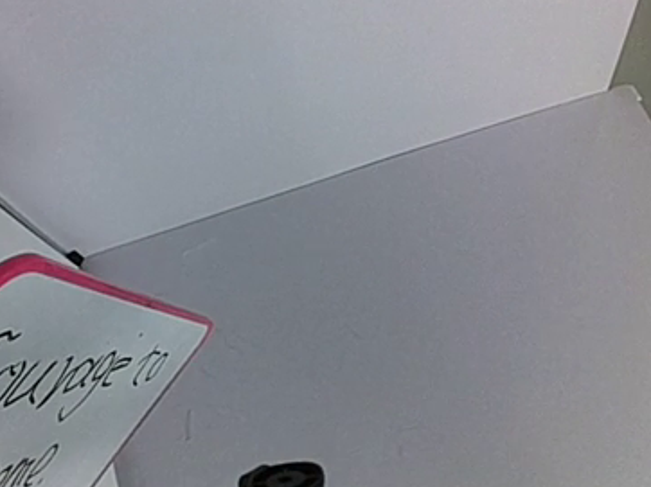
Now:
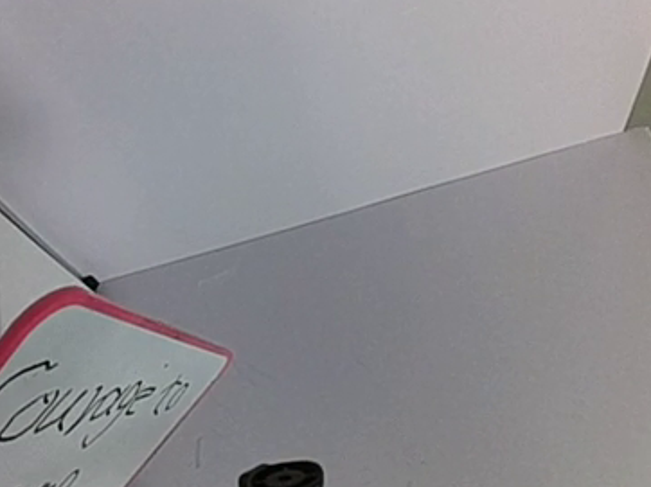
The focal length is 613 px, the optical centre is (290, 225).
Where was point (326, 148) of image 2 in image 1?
[305, 113]
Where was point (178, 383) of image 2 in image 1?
[157, 353]
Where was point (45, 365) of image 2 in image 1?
[8, 335]
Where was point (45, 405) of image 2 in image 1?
[13, 377]
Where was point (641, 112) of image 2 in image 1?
[625, 70]
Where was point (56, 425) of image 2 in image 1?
[27, 397]
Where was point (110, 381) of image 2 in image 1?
[81, 352]
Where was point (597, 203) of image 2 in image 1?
[583, 163]
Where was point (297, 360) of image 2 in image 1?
[284, 328]
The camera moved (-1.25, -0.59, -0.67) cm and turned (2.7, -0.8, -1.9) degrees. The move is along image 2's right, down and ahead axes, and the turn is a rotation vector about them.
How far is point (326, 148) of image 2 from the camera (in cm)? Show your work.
Same point in image 1: (305, 113)
Lens distortion: small
Without the rotation = (305, 113) rotated by (-2.7, 0.8, 1.9) degrees = (317, 143)
Shift in x = 317 - 326 = -9 px, too small to triangulate
Estimated depth ≈ 80.6 cm
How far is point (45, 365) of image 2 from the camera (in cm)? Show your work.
Same point in image 1: (8, 335)
Lens distortion: too large to triangulate
Estimated depth ≈ 23.7 cm
